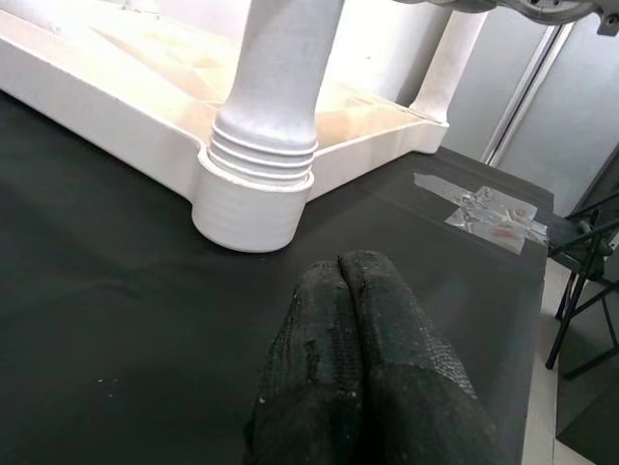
(1) How far from the camera would you say pixel [326, 355] is, in mm? No need to be exact.
Solution: Around 62 millimetres.
(2) how much further back is pixel [535, 93] compared to pixel [413, 200]
[mm] No need to be exact.
Solution: Around 1155 millimetres.
(3) What's nearer the camera in this picture, pixel [102, 106] or pixel [562, 405]?
Solution: Pixel [102, 106].
(4) How far does the camera sit from pixel [196, 164], in mm? No need to be exact.
Solution: Around 206 millimetres.
(5) Between pixel [102, 106] and pixel [152, 259], what's the distance, in mm? No need to be exact.
Solution: Around 101 millimetres.
(6) i need the depth for pixel [152, 259]
[mm] No need to be exact.
Solution: Around 182 millimetres.
